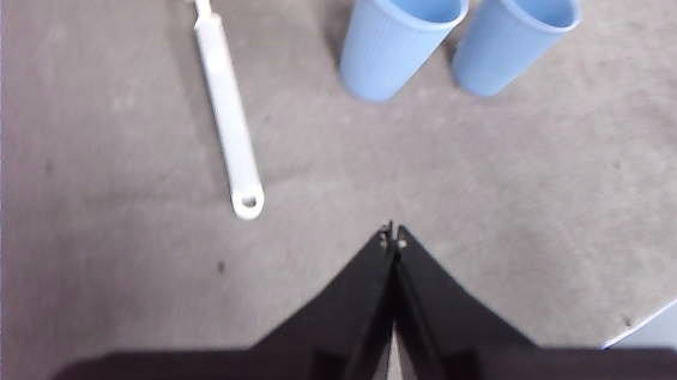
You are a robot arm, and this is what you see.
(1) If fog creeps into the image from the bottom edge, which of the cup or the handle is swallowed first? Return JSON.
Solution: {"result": "the handle"}
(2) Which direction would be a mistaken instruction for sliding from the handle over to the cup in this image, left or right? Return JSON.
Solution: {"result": "left"}
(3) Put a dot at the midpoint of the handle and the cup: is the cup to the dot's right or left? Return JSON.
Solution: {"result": "right"}
